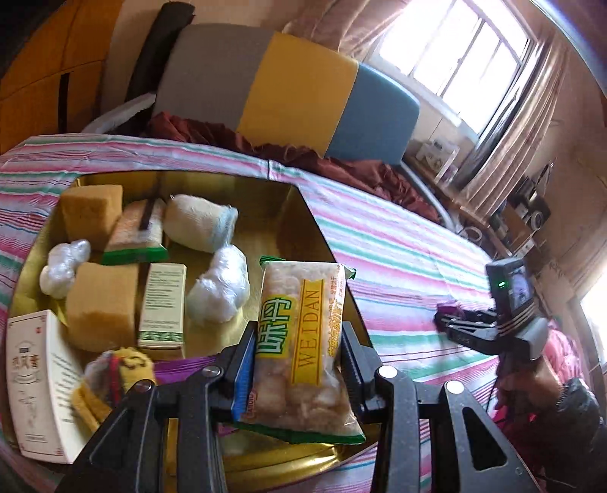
What's the depth of the spot at pixel (461, 140) in this frame, in cm? Answer in a sentence. -> The spot at pixel (461, 140) lies at roughly 117.8 cm from the camera.
Is it the spot at pixel (421, 200) or the spot at pixel (194, 387) that's farther from the camera? Answer in a sentence. -> Comparing the spot at pixel (194, 387) and the spot at pixel (421, 200), the more distant object is the spot at pixel (421, 200).
What's farther from the viewpoint: the spot at pixel (428, 278) or the spot at pixel (417, 440)? Answer in a sentence. -> Given the spot at pixel (428, 278) and the spot at pixel (417, 440), the farther one from the lens is the spot at pixel (428, 278).
How far into the scene is the spot at pixel (327, 300), counting from the camera, in cm? Answer in a sentence. -> The z-distance from the camera to the spot at pixel (327, 300) is 10.8 cm.
Measure the spot at pixel (327, 300) to the spot at pixel (421, 200), straight line. Measure in cm. Answer in a sentence. -> The spot at pixel (421, 200) lies at a distance from the spot at pixel (327, 300) of about 78.6 cm.
